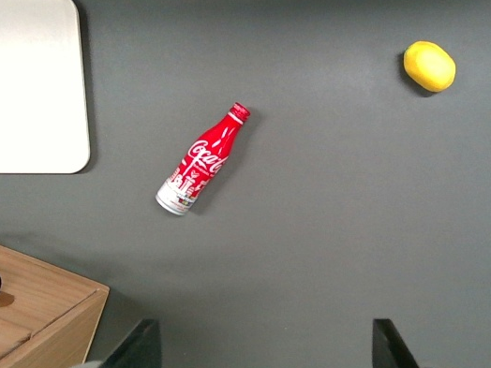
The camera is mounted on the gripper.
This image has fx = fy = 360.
The red bottle at pixel (x=202, y=160) is roughly 2.1 inches across.
Taking depth into account, the red bottle at pixel (x=202, y=160) and the cabinet at pixel (x=38, y=318) are 11.9 inches apart.
Physically, out of the red bottle at pixel (x=202, y=160) and the yellow lemon at pixel (x=429, y=66), the larger is the red bottle.
